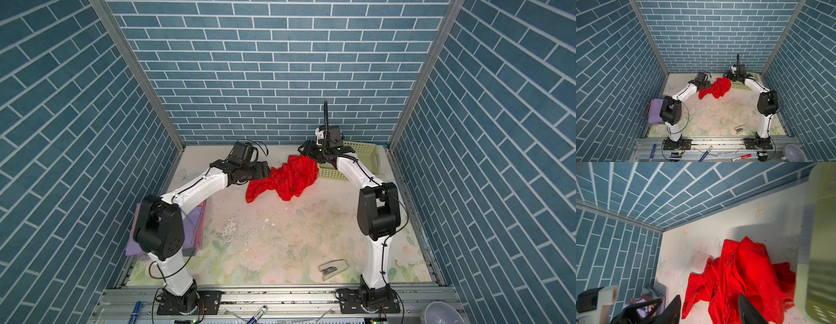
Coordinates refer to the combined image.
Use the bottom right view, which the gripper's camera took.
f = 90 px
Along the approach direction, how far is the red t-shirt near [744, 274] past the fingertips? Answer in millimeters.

75 millimetres

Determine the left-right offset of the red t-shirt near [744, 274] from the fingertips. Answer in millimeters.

Right: 74 millimetres

